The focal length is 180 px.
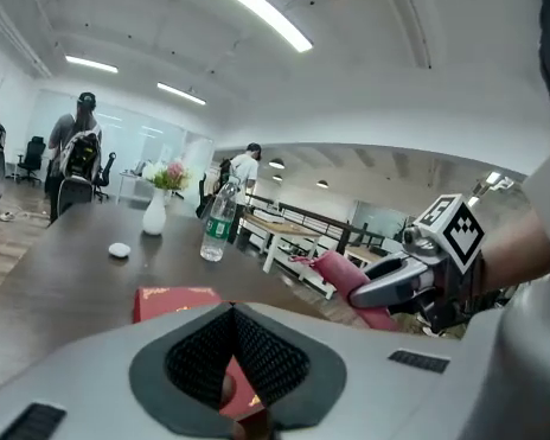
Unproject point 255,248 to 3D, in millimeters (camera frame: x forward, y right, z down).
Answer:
(3417, -368, 552)

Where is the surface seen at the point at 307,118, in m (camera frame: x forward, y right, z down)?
(2.992, 0.643, -1.814)

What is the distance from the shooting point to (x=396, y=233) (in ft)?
13.905

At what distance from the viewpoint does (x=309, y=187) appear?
536.1 centimetres

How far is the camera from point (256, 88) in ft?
12.128

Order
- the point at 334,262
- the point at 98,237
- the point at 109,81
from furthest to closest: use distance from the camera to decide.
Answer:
the point at 109,81, the point at 98,237, the point at 334,262

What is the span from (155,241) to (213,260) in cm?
24.6

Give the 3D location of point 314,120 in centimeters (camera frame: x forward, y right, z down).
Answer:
(289.3, 74.0, -170.5)

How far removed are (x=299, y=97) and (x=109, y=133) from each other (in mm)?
4530

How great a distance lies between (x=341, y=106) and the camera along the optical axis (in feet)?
8.354

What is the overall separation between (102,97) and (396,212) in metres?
7.911

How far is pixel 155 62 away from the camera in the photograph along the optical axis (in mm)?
2728

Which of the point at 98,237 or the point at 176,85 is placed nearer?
the point at 98,237

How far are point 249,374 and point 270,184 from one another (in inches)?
235.99

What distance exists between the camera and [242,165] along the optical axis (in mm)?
1959

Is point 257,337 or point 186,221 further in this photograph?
point 186,221

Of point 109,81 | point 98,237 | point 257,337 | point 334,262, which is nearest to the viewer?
point 257,337

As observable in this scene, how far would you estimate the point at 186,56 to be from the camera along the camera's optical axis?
2.666 meters

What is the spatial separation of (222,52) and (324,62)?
1.948m

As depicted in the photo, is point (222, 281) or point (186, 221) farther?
point (186, 221)

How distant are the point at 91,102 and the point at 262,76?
342.6 cm

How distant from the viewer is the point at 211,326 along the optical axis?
79 mm

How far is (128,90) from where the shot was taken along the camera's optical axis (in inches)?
115.38
